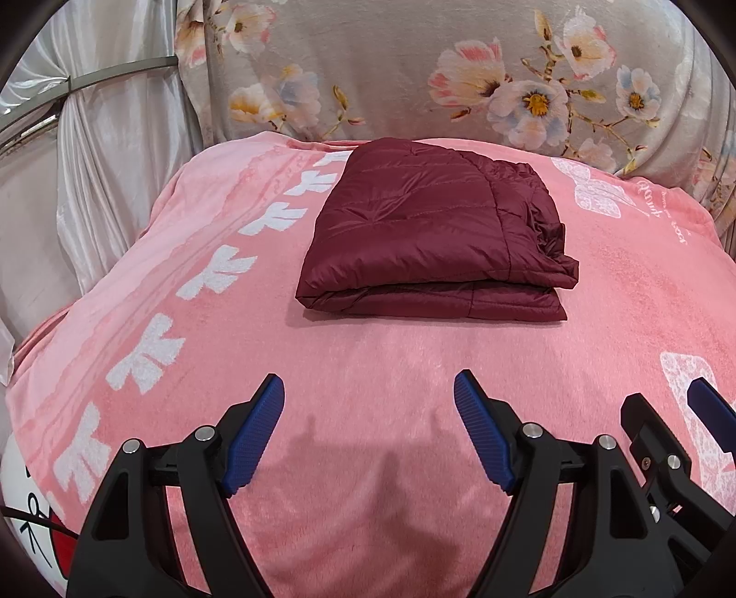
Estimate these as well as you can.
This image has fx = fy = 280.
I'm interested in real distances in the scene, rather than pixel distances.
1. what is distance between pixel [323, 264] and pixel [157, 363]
7.9 inches
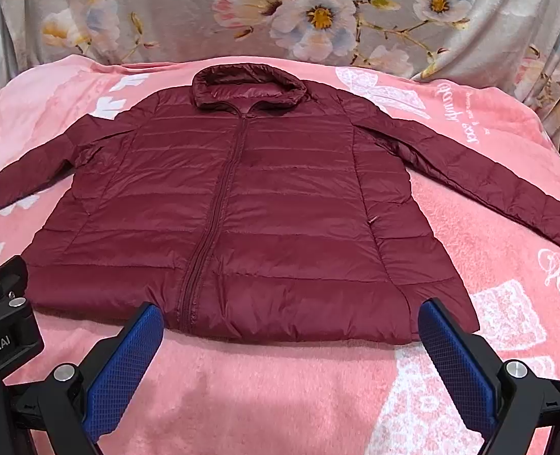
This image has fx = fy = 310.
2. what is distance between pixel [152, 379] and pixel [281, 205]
9.1 inches
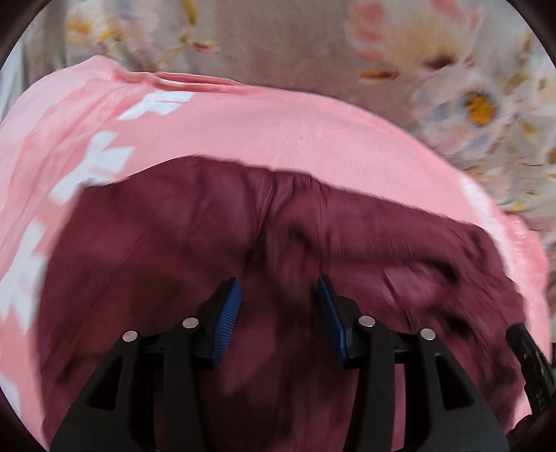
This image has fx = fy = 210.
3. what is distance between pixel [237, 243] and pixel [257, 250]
0.5 inches
